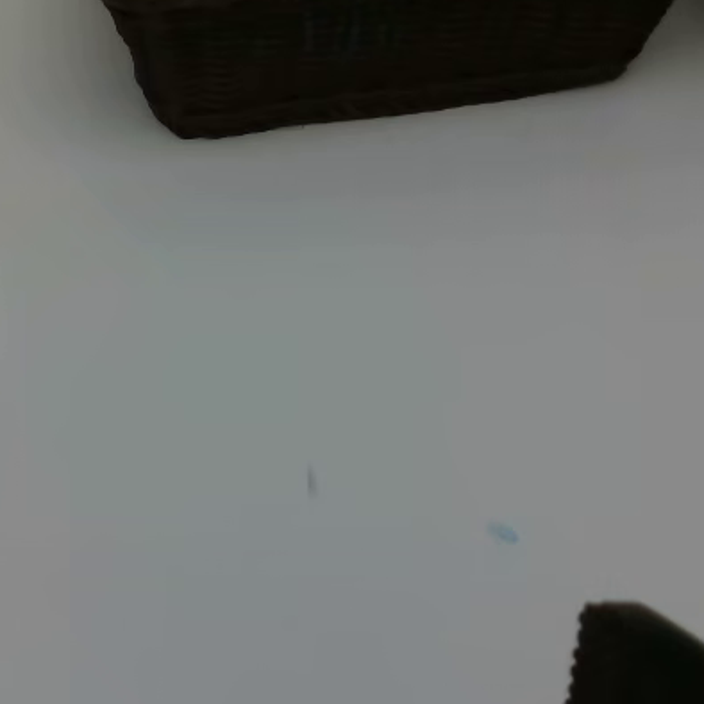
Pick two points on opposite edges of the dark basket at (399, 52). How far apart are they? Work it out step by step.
Actual size ≈ 22.9 cm
Edge pixels: (124, 41), (645, 41)
Size in the image = 645 - 124 = 521 px
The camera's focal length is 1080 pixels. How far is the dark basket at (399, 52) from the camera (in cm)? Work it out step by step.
Distance from the camera = focal length · actual size / size in the image = 1080 · 22.9 / 521 = 47.5 cm
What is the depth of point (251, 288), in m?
0.443
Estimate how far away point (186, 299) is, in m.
0.441
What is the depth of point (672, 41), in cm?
52.6
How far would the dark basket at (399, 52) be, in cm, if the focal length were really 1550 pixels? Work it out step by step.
Distance from the camera = focal length · actual size / size in the image = 1550 · 22.9 / 521 = 68.1 cm
